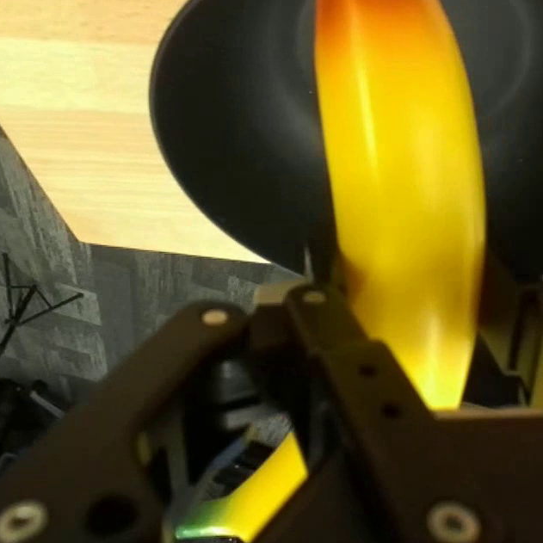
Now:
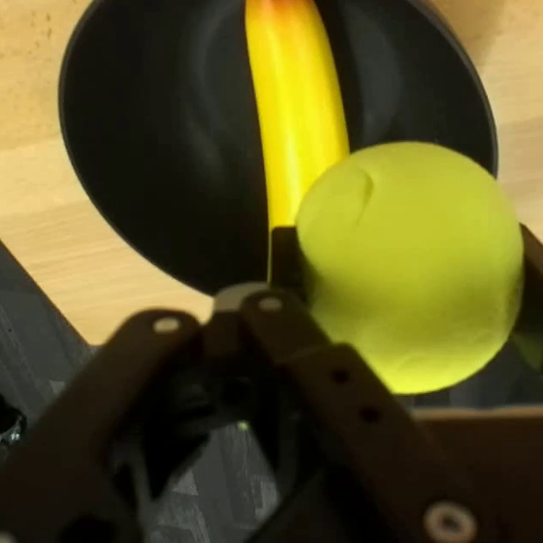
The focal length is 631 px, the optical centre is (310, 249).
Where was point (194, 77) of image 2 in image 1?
[301, 29]
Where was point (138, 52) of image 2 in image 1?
[263, 5]
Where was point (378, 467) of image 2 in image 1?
on the gripper
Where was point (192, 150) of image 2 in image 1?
[278, 106]
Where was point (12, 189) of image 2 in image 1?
[31, 82]
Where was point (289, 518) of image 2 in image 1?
on the gripper
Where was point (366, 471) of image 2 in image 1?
on the gripper
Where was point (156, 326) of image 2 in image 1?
on the gripper
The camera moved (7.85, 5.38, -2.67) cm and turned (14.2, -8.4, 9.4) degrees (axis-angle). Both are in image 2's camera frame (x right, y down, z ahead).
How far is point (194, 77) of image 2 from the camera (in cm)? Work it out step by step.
Match in image 1: (301, 29)
Lens distortion: small
With the camera's turn undone = (301, 29) rotated by (-14.2, 8.4, -9.4) degrees = (370, 189)
Disparity in x = 370 - 194 = 176 px
Pixels from centre = 370 - 310 = 60 px
Depth = (focal length · move right - pixels from centre · move ahead) / disparity = (631 · 7.85 - 60 · (-2.67)) / 176 = (4953.35 - (-160.2)) / 176 = 5113.55 / 176 = 29.1 cm
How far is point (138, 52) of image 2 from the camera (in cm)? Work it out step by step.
Match in image 1: (263, 5)
Lens distortion: small
With the camera's turn undone = (263, 5) rotated by (-14.2, 8.4, -9.4) degrees = (331, 175)
Disparity in x = 331 - 138 = 193 px
Pixels from centre = 331 - 310 = 21 px
Depth = (focal length · move right - pixels from centre · move ahead) / disparity = (631 · 7.85 - 21 · (-2.67)) / 193 = (4953.35 - (-56.07)) / 193 = 5009.42 / 193 = 26.0 cm
